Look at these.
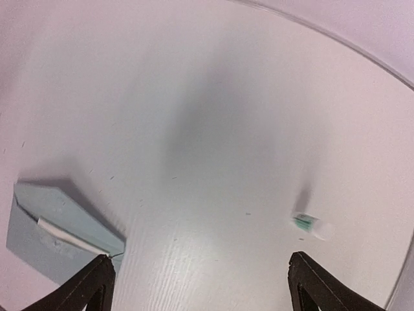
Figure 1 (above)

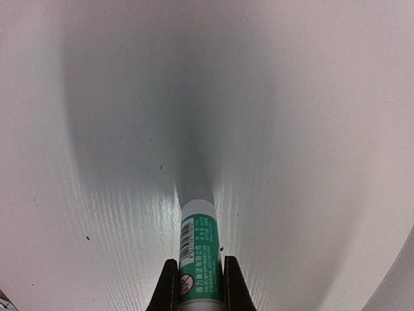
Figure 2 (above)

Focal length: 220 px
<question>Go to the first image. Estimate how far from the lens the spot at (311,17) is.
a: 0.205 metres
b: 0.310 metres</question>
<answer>b</answer>
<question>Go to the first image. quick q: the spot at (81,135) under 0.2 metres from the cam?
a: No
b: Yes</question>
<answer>a</answer>
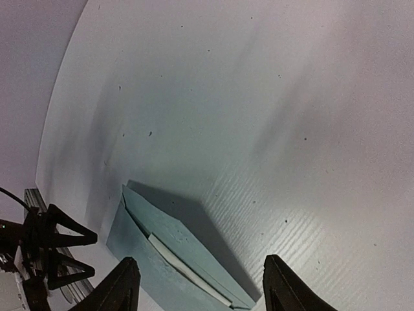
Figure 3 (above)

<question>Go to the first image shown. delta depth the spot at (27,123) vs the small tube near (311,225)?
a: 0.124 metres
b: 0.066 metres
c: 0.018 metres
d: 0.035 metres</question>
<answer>b</answer>
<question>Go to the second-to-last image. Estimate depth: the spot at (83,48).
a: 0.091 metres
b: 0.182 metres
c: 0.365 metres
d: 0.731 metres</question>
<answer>a</answer>
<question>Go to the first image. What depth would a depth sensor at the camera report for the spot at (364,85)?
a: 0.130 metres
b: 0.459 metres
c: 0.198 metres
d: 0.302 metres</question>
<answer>d</answer>
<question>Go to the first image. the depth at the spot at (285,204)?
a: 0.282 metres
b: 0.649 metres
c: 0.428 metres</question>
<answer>a</answer>
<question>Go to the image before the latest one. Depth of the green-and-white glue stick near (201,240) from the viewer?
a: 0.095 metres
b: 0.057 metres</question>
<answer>a</answer>
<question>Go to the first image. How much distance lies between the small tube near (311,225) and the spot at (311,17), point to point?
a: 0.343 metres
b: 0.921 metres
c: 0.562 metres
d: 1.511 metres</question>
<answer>a</answer>
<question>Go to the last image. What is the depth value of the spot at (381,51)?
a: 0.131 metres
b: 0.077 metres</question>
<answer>a</answer>
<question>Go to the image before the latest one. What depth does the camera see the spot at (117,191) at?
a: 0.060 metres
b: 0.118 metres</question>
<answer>b</answer>
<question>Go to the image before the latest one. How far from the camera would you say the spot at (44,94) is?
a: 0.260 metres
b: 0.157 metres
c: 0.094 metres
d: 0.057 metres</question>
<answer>c</answer>
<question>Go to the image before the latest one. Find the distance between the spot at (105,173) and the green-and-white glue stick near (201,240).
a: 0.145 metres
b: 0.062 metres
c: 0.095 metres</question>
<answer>b</answer>
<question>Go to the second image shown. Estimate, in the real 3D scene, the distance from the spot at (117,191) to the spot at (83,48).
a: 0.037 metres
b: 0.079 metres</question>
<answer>b</answer>
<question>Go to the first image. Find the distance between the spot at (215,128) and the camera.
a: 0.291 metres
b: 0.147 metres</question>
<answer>a</answer>
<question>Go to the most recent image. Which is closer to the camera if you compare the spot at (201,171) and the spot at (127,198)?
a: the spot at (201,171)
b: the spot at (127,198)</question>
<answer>a</answer>
